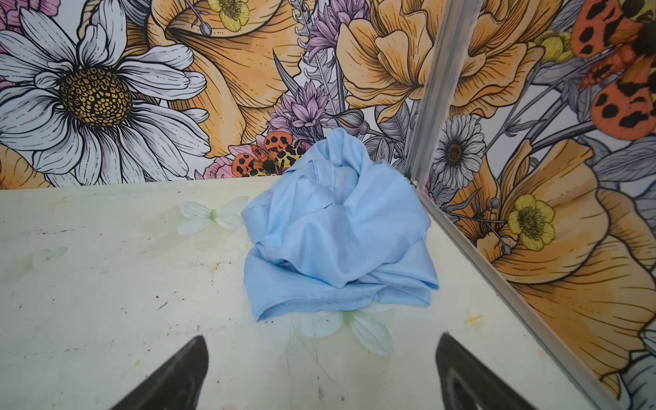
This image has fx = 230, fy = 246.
Does the direction the gripper faces take it within 40mm of the paler sky-blue cloth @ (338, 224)? Answer yes or no. Answer: Yes
How far forward along the tool axis does the paler sky-blue cloth sit relative to the gripper's fingertips? Give it in millimetres. Answer: 132
